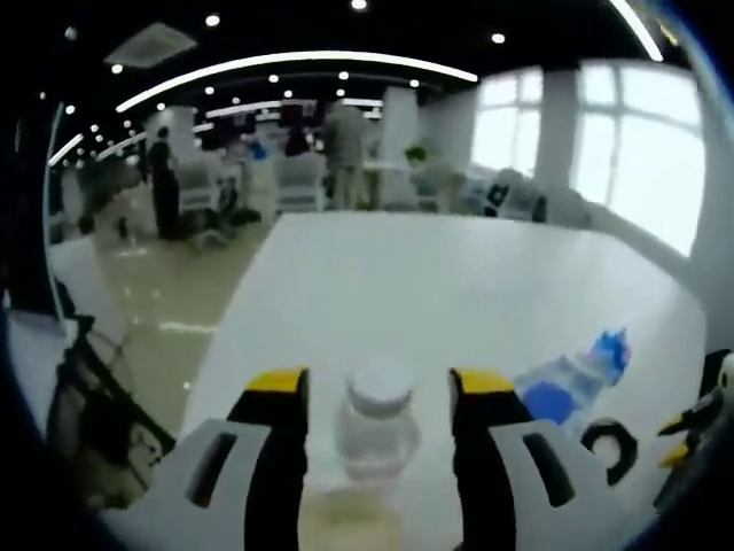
Input: How far is the spot at (473, 233) from me, looking through this camera?
A) 3.9 feet B) 2.7 feet
Output: B
Input: How far is the spot at (203, 194) from me, looking through this camera?
A) 1.9 feet B) 1.0 feet C) 3.5 feet D) 6.4 feet
Output: D
Input: How far is the spot at (283, 253) from me, looking through this camera?
A) 3.7 feet B) 1.9 feet
Output: B
Input: How far is the spot at (212, 203) from me, looking through this camera?
A) 11.8 feet B) 6.6 feet
Output: B
Input: How far is the spot at (473, 237) from me, looking through this camera?
A) 2.6 feet B) 4.7 feet C) 1.4 feet
Output: A
Input: How far is the spot at (458, 148) from me, looking through this camera?
A) 7.8 feet B) 25.2 feet C) 14.0 feet
Output: C
Input: What depth would a depth sensor at the camera report for the spot at (255, 87)?
A) 2.5 feet B) 12.1 feet C) 5.5 feet
Output: B
